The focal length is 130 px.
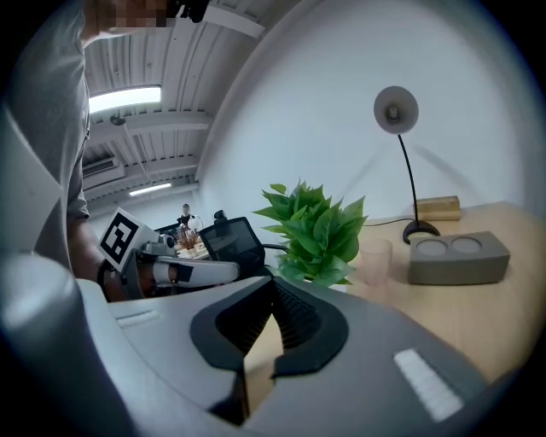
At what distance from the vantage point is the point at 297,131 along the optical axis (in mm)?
858

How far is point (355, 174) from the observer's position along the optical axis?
0.67m

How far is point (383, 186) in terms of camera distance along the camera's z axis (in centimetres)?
56.8

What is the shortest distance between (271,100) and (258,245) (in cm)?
132.2

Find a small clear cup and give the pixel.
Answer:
(375, 260)

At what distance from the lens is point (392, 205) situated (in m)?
0.56

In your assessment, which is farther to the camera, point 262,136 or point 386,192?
point 262,136

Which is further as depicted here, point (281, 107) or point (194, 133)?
point (194, 133)

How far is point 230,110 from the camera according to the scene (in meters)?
1.40

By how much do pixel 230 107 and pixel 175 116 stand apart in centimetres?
96.3

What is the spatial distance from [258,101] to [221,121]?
967mm

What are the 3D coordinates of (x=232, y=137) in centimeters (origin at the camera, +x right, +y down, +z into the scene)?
(-56.1, -104.4, 152.7)

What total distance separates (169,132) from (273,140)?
230.6 centimetres

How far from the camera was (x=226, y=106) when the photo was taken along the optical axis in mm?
1407

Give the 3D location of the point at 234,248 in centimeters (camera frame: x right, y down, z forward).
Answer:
(-33.4, 27.3, 102.6)

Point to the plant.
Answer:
[316, 231]

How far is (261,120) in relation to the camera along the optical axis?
1075 mm

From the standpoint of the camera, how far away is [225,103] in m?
1.35

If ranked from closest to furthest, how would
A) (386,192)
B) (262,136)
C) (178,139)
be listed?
1. (386,192)
2. (262,136)
3. (178,139)
